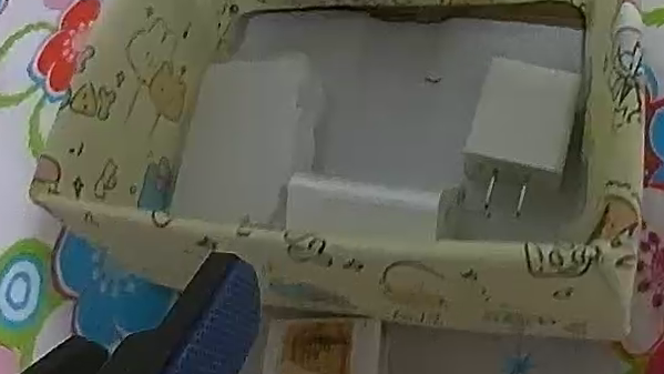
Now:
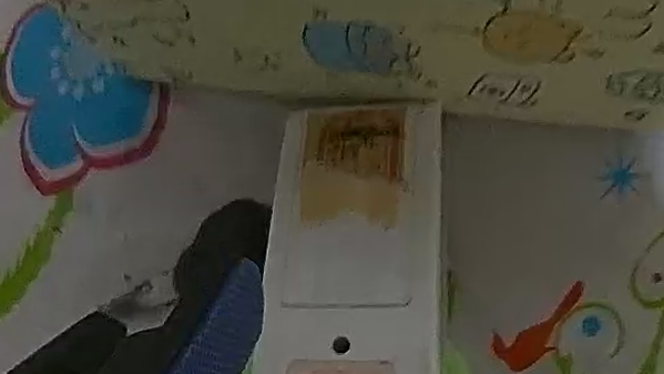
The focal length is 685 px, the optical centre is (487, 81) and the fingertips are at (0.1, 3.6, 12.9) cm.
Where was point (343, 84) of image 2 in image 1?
[307, 305]
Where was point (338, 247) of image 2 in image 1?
out of view
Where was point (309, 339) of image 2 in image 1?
out of view
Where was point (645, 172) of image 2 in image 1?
[538, 363]
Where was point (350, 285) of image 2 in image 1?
out of view
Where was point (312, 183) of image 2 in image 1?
out of view
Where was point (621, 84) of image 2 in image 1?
[494, 317]
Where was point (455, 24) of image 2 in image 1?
[364, 291]
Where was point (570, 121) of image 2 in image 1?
[475, 330]
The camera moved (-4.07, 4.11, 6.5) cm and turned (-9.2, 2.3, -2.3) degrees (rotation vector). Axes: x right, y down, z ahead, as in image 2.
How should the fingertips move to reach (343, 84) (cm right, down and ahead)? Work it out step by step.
Same point in image 1: (307, 305)
Lens distortion: too large to triangulate
Estimated depth: about 18.3 cm
Right of the camera = (x - centre x) * depth / focal length = (343 - 487) * 18.3 / 685 = -3.8 cm
Down from the camera = (y - centre y) * depth / focal length = (84 - 81) * 18.3 / 685 = 0.1 cm
Offset = (right, down, depth) - fingertips = (-3.8, 0.1, 18.3) - (0.1, 3.6, 12.9) = (-3.9, -3.5, 5.4) cm
Between the fingers? no
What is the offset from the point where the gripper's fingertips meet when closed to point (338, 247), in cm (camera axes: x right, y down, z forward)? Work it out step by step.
Same point in image 1: out of view, so can't triangulate
Estimated depth: about 16.1 cm
Right of the camera: about -3.6 cm
Down from the camera: about 4.1 cm
Offset = (right, down, depth) - fingertips = (-3.6, 4.1, 16.1) - (0.1, 3.6, 12.9) = (-3.7, 0.5, 3.2) cm
Between the fingers? no
